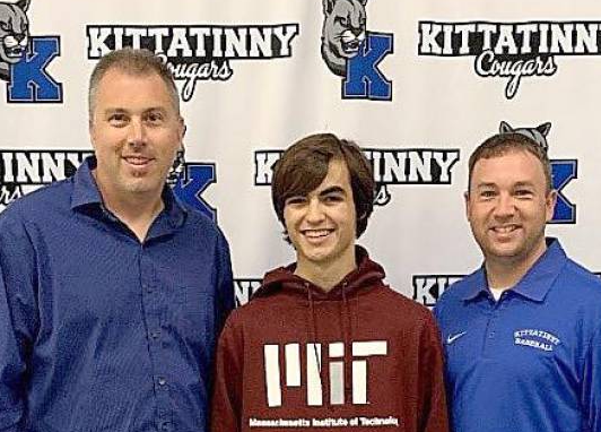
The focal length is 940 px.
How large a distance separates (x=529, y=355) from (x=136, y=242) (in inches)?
25.3

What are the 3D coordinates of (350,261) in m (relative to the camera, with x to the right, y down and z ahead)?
(0.08, 0.08, 1.55)

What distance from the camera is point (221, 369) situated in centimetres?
152

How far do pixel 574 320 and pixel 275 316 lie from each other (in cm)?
47

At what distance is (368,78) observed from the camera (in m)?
1.94

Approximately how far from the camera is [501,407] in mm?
1468

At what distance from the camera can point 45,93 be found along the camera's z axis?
1928 mm

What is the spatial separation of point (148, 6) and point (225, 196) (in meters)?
0.42

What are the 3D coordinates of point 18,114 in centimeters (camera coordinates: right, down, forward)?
(-58, -21, 193)

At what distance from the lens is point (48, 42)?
75.5 inches

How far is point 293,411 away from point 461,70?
0.84 meters

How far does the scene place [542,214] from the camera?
153cm

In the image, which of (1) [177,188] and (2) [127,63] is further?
(1) [177,188]

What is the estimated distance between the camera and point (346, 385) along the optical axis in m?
1.48

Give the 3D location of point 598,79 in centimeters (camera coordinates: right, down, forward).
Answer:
(62, -28, 196)

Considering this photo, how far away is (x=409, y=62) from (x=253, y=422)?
0.84 meters

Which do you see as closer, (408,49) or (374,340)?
(374,340)

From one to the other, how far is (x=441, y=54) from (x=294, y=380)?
806 mm

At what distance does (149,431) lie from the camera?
1.46 meters

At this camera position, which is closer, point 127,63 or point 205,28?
point 127,63

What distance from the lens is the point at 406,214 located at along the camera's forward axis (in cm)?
198
